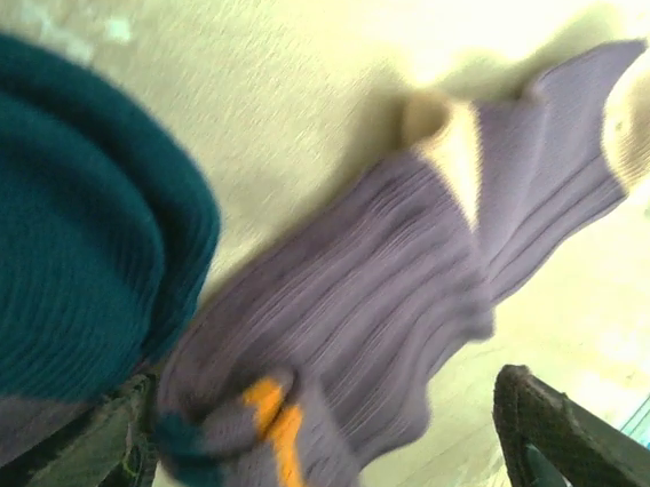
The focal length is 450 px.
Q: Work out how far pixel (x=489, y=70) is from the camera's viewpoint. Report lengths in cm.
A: I'd estimate 15.3 cm.
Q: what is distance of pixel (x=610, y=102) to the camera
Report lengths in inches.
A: That's 7.6 in.
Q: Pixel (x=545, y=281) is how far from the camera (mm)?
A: Its depth is about 232 mm.
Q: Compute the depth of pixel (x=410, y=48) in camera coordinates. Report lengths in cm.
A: Roughly 12.6 cm.
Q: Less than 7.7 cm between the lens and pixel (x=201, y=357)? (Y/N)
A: N.
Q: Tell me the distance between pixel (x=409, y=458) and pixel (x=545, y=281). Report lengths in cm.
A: approx 11.4 cm
